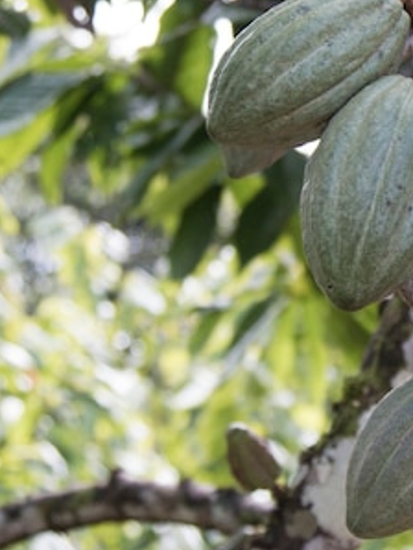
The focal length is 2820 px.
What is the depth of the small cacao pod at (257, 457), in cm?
269.3
